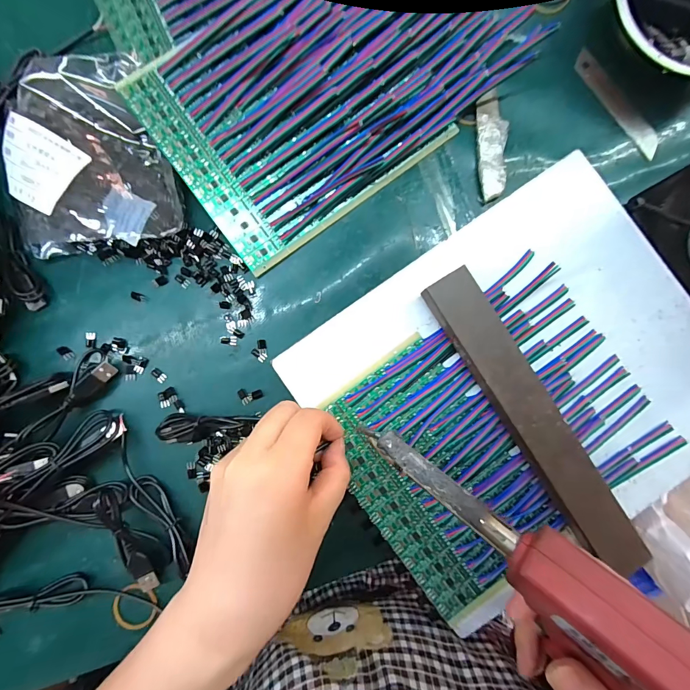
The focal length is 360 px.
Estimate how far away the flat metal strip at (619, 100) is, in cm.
27.5
